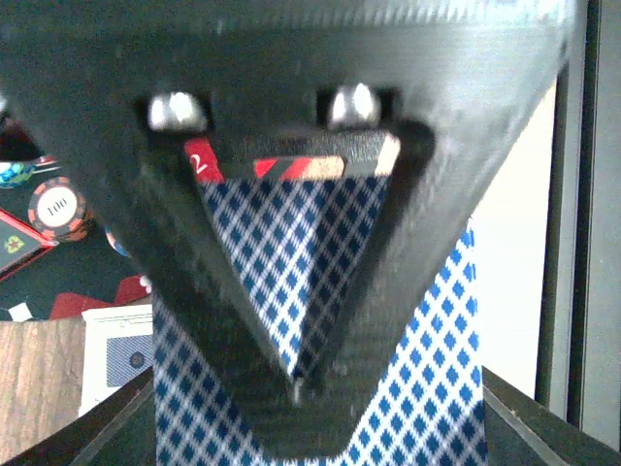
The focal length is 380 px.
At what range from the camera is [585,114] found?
0.25 m

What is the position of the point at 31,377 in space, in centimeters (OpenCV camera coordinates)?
(-18.8, 9.4, 25.0)

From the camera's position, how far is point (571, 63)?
0.26 metres

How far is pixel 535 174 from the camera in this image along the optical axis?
0.25 metres

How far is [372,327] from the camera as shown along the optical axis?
0.06 meters

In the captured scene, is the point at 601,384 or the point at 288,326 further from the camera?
the point at 601,384

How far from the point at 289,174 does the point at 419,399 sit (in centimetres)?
20.5

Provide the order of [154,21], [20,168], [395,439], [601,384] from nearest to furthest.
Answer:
[154,21], [395,439], [601,384], [20,168]

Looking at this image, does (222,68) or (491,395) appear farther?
(491,395)

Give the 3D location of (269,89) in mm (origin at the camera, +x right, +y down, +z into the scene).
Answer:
(-5, -16, 42)

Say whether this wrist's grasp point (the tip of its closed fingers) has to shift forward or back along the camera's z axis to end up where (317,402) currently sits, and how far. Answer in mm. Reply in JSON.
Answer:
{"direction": "back", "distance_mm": 30}

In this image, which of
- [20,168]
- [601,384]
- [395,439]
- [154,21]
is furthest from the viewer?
[20,168]

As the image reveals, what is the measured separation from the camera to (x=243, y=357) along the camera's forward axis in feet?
0.20

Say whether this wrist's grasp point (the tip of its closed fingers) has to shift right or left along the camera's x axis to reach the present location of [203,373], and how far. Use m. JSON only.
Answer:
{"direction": "left", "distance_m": 0.021}

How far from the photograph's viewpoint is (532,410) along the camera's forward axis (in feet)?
0.21

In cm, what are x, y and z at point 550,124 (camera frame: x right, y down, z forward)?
(15.8, -7.5, 25.2)

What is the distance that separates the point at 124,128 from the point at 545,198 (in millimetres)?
263

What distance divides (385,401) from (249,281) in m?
0.03

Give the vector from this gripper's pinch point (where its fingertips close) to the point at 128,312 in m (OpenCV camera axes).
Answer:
(-0.115, 0.012, 0.137)

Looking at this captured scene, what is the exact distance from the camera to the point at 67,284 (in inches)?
10.09

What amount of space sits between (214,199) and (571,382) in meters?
0.24

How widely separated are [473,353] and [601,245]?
0.22 m

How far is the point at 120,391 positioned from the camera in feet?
0.23

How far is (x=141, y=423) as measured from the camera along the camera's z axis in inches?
2.55

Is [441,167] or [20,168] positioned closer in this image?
[441,167]

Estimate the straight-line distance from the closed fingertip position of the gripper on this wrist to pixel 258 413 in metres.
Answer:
0.03

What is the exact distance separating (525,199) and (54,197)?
0.31m
